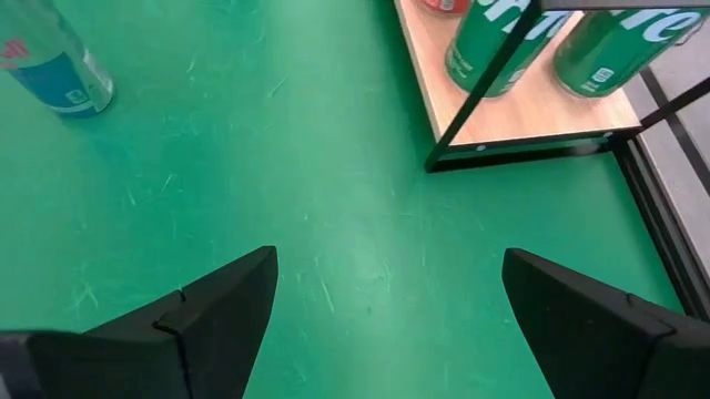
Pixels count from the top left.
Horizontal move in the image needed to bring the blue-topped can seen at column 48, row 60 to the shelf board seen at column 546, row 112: right.
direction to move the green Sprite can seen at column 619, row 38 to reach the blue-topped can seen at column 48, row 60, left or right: left
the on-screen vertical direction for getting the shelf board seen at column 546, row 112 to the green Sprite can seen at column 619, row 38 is up
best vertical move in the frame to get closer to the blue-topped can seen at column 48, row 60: up
